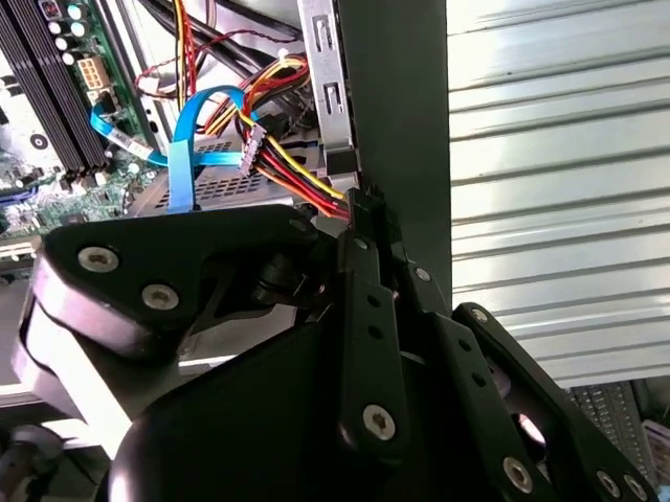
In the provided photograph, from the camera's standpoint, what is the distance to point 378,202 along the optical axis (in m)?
0.159

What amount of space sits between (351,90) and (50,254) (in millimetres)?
114

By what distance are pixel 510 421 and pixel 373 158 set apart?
0.365ft

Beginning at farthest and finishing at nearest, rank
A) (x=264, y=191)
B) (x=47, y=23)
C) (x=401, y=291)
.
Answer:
(x=47, y=23), (x=264, y=191), (x=401, y=291)

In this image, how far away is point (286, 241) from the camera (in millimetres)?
105

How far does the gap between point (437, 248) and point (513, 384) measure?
0.089 m

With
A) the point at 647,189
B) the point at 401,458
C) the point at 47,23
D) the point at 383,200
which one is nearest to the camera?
the point at 401,458

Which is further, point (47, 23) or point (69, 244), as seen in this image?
point (47, 23)

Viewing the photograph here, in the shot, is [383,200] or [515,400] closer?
[515,400]

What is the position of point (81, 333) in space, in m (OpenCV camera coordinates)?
(-0.042, 0.014, 0.068)

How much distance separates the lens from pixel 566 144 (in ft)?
1.127

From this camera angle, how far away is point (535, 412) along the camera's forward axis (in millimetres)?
99

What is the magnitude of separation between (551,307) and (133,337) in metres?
0.459

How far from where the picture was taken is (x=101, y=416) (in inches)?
2.62

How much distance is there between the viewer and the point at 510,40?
299mm

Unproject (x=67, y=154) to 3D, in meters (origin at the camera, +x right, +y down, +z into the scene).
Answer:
(-0.202, -0.072, 0.311)

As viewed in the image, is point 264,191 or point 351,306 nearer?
point 351,306

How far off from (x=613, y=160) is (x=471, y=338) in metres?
0.340

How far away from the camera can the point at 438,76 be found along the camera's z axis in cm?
14.8

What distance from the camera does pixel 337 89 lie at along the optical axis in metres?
0.153

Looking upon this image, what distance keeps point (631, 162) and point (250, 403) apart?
0.406m

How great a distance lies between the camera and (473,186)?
0.363 meters

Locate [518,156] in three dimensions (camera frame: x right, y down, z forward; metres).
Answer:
(0.157, -0.078, 0.349)
